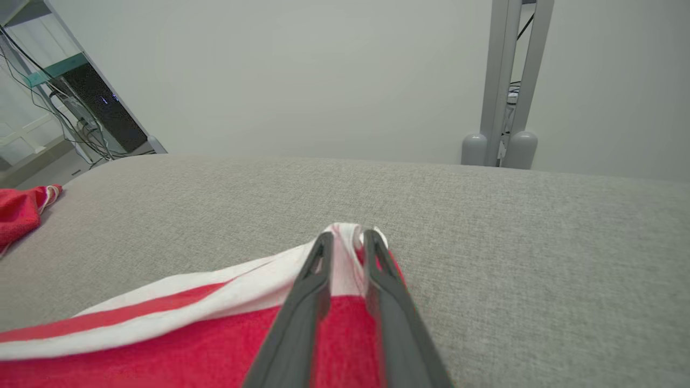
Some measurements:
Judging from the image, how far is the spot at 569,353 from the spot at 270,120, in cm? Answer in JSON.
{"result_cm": 62.7}

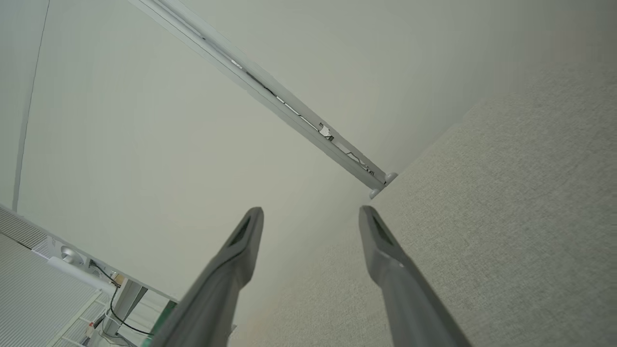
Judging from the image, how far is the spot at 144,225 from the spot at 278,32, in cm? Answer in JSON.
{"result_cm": 82.4}

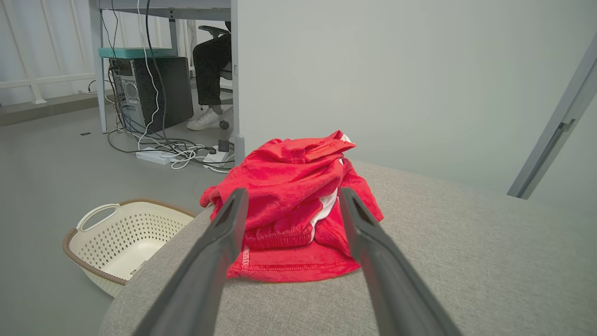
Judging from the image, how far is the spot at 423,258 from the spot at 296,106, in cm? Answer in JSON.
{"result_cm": 67.5}

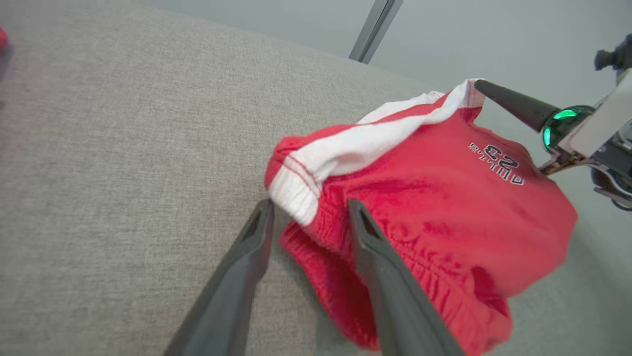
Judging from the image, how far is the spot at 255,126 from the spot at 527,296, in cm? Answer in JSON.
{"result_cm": 24.0}

